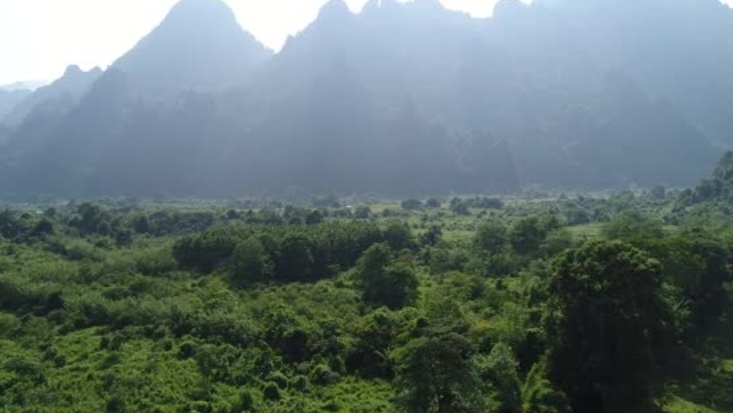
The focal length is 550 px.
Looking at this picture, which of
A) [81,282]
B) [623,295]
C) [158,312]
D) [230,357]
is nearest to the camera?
[623,295]

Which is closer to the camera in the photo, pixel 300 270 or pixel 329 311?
pixel 329 311

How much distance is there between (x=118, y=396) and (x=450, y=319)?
1663 centimetres

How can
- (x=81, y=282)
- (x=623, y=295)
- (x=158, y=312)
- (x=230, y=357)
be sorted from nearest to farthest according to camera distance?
(x=623, y=295) < (x=230, y=357) < (x=158, y=312) < (x=81, y=282)

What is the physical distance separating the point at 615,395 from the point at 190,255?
1712 inches

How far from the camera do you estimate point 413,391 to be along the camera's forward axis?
61.7 ft

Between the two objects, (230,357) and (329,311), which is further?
(329,311)

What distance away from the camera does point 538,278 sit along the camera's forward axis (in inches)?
1588

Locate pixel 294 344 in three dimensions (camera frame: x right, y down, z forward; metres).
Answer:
(-4.25, 8.10, 31.94)

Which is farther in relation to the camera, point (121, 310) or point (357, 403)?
point (121, 310)

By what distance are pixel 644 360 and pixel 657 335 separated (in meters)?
2.12

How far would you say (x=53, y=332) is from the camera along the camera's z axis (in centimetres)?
3525

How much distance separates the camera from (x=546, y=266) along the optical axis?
4492 cm

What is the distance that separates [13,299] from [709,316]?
1990 inches

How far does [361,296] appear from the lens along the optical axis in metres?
43.4

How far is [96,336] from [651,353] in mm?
31585

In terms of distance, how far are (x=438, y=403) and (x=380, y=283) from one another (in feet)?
78.8

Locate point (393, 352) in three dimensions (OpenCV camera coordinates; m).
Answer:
(1.32, 7.11, 26.59)

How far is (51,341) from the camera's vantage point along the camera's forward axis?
33266 millimetres

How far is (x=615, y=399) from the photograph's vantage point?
24372 millimetres

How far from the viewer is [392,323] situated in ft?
106

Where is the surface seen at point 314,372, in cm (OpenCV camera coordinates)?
(-277, 877, 2877)

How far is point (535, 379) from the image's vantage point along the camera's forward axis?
81.6 ft
